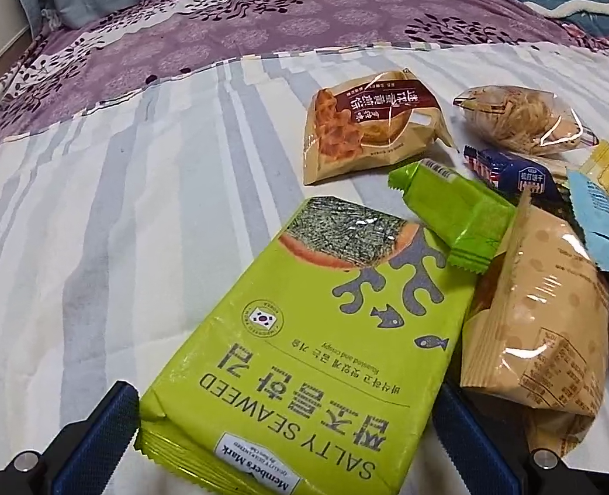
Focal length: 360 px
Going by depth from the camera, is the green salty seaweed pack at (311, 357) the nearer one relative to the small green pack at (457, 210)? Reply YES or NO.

YES.

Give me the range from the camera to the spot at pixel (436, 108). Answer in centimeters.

Its depth is about 21.5 cm.

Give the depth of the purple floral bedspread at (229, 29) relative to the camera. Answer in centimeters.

Around 60.7 cm.

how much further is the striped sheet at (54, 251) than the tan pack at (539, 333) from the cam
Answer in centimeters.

Around 12.4 cm, I think.

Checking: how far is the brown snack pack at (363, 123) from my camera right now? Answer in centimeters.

Close to 21.7 cm.

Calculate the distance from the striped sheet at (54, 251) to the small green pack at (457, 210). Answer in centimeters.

~26.1 cm

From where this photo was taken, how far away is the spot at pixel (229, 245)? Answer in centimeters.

It's roughly 20.0 cm from the lens.

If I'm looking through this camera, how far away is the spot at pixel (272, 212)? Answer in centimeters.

About 21.4 cm.

